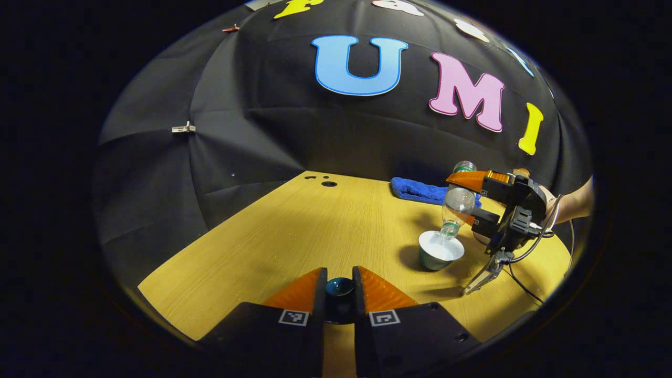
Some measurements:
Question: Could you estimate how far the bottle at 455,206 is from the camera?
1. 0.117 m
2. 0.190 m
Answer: 2.

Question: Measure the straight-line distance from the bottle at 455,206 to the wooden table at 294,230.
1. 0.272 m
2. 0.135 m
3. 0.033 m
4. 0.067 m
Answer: 1.

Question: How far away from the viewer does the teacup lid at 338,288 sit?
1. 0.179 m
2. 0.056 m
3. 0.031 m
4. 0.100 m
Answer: 4.

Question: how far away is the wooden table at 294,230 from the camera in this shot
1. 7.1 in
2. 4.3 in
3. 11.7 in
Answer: 3.

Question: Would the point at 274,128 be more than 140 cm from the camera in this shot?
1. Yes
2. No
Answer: 2.

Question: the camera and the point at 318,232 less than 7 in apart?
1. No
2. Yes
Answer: 1.

